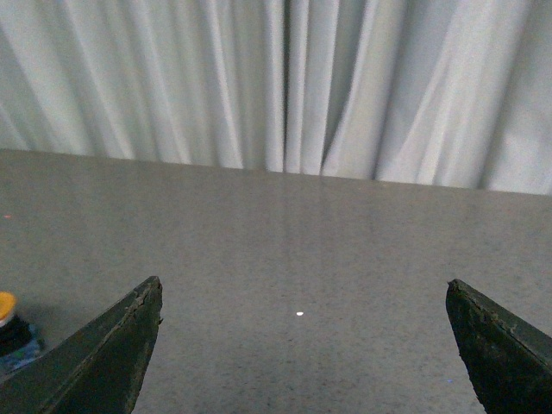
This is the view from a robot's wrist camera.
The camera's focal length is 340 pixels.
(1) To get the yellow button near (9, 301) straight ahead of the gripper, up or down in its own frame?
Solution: down
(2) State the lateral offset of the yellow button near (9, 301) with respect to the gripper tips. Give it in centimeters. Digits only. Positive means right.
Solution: -25.9
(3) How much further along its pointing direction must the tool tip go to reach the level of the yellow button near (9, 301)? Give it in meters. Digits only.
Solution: 0.157
